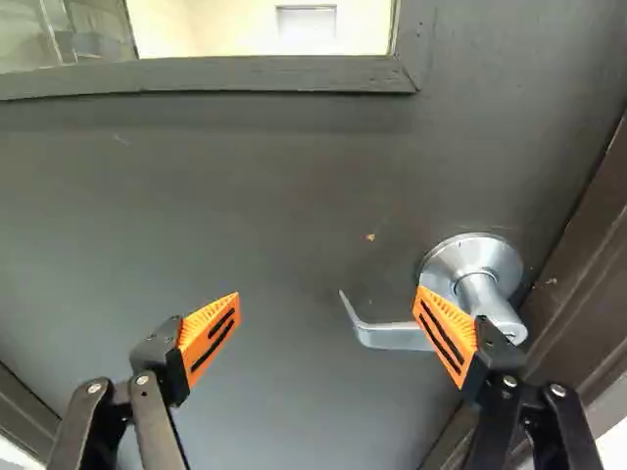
Q: Give the 3D distance separating pixel x=476, y=53 and pixel x=269, y=237. Give it in cm. Format: JSON
A: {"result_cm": 20.7}
Q: Checking: how far is pixel x=397, y=405 from my camera right now (cm)? Format: JSON
A: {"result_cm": 35.3}
Q: Pixel x=554, y=54 is how far from the camera (cm)? Format: JSON
A: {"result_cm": 13.9}
